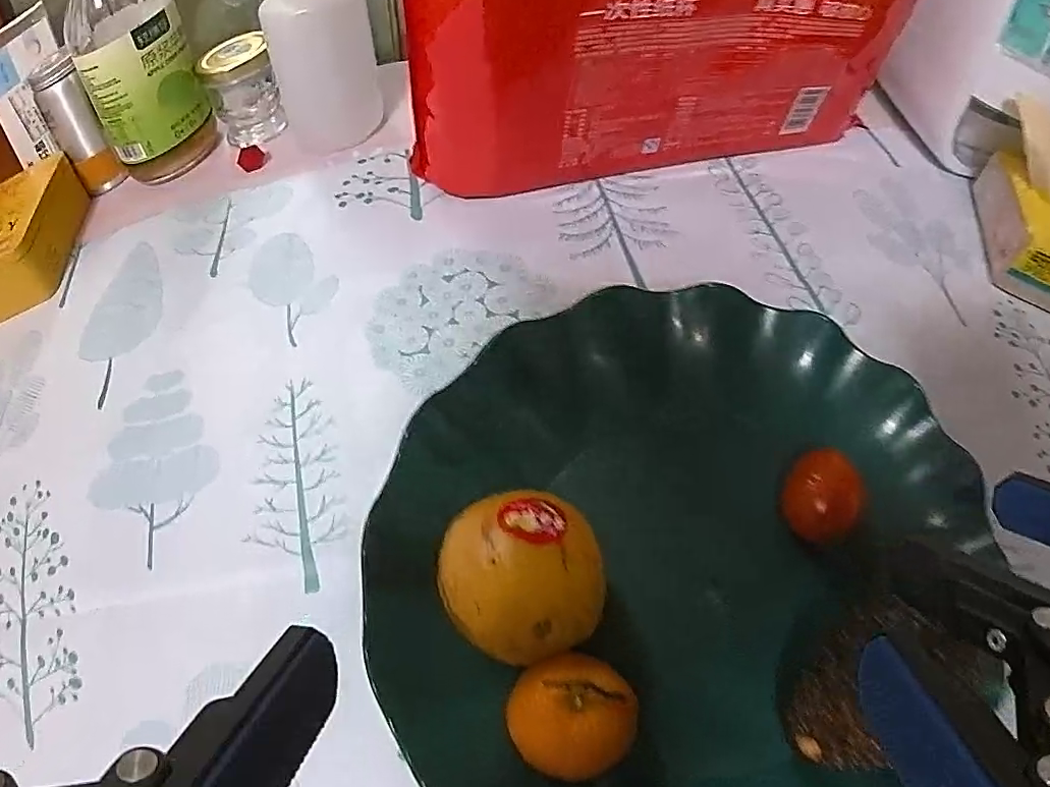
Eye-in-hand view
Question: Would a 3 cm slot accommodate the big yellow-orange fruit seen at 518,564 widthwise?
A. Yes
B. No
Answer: B. No

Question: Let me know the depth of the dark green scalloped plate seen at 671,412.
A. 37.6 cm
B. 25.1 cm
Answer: B. 25.1 cm

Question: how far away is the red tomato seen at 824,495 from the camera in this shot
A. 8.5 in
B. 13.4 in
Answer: A. 8.5 in

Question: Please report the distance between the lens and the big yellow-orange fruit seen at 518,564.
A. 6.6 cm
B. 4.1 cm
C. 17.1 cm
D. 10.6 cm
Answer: C. 17.1 cm

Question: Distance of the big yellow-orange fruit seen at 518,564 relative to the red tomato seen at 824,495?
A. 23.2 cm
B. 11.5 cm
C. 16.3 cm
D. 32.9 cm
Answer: B. 11.5 cm

